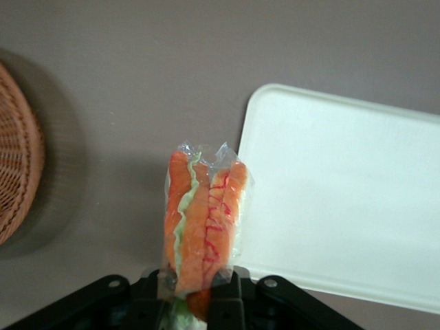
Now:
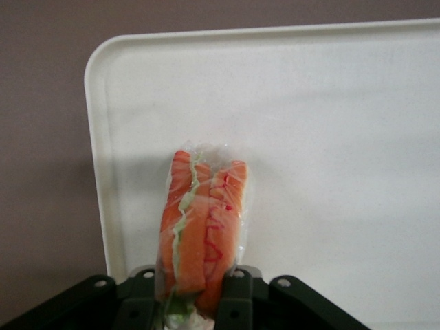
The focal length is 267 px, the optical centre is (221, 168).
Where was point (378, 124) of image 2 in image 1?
[402, 167]
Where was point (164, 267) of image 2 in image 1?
on the gripper
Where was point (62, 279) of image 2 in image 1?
hidden
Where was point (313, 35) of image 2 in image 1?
[379, 109]
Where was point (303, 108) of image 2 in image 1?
[363, 148]
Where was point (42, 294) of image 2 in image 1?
hidden
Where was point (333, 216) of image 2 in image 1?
[364, 214]
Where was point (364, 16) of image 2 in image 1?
[409, 106]
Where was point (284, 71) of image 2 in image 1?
[358, 124]
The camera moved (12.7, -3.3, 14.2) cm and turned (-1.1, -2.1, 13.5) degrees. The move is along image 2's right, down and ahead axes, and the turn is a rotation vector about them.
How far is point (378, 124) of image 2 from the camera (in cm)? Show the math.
Match in image 1: (402, 167)
Lens distortion: small
Corrected for the turn = (402, 167) rotated by (1.1, 2.1, -13.5) degrees = (411, 117)
Parallax in x = 411 - 378 = 33 px
Pixels from centre = 411 - 221 = 190 px
Depth = (focal length * move right - pixels from centre * move ahead) / parallax = (267 * 12.7 - 190 * 14.2) / 33 = (3390.9 - 2698) / 33 = 692.9 / 33 = 21.0 cm
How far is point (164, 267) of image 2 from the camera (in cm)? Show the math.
Match in image 1: it moves with the camera, so can't triangulate
Depth ≈ 12.1 cm
